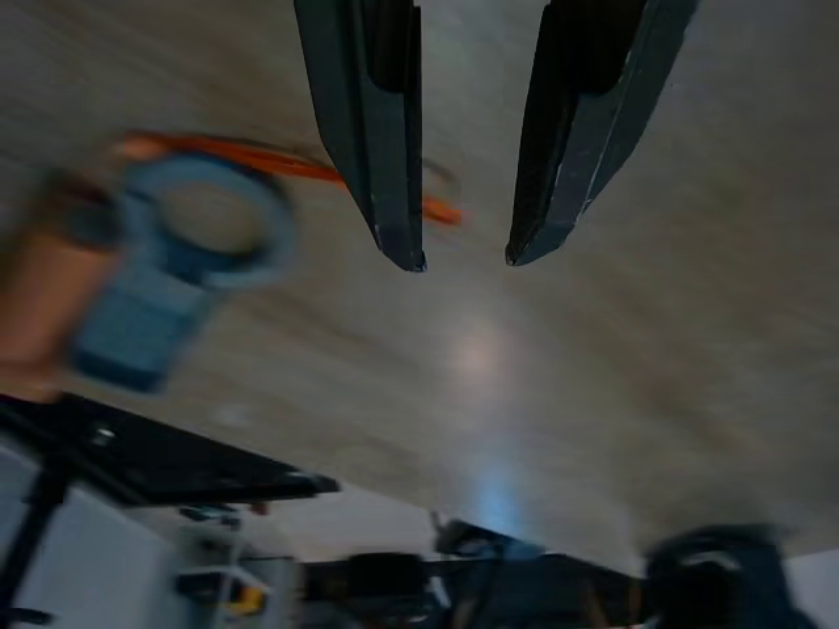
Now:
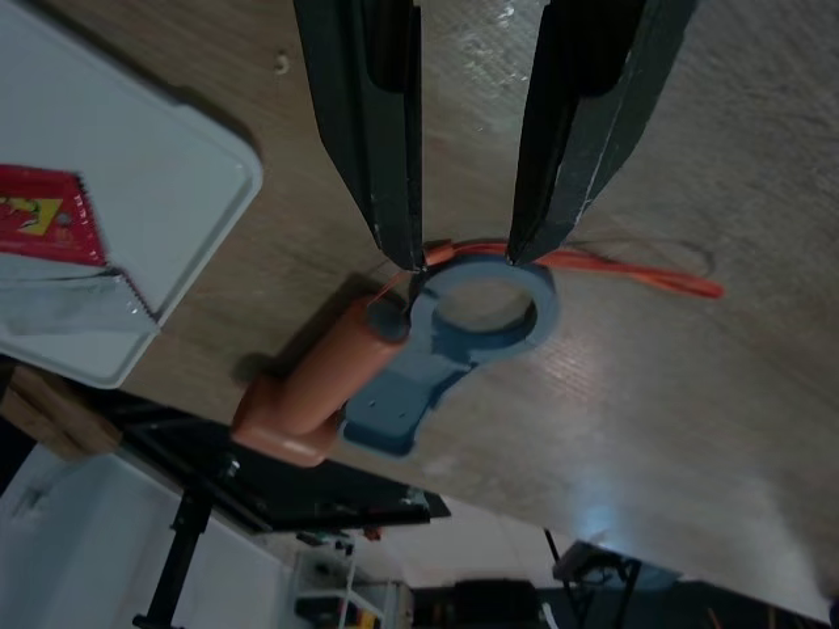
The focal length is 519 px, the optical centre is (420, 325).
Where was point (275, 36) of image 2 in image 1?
out of view
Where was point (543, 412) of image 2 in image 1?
[313, 373]
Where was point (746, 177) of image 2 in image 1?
hidden
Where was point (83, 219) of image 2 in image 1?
out of view
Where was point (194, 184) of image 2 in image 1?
out of view
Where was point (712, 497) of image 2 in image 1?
[521, 470]
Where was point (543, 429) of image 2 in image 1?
[322, 392]
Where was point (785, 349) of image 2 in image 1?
[532, 311]
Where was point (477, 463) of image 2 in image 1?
[272, 429]
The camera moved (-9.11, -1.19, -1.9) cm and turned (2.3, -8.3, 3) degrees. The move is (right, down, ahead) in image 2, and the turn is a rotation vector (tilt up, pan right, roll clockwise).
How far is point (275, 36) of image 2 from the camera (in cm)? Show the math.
Same point in image 1: out of view, so can't triangulate
Depth ≈ 14.7 cm
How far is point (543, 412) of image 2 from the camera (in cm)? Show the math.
Same point in image 1: (313, 373)
Lens distortion: small
Corrected for the turn = (313, 373) rotated by (-2.3, 8.3, -3) degrees = (392, 397)
Shift in x = 392 - 543 = -151 px
Pixels from centre = 392 - 420 = -28 px
Depth = (focal length · move right - pixels from centre · move ahead) / shift = (519 · (-9.11) - (-28) · (-1.9)) / (-151) = (-4728.09 - 53.2) / (-151) = -4781.29 / (-151) = 31.7 cm
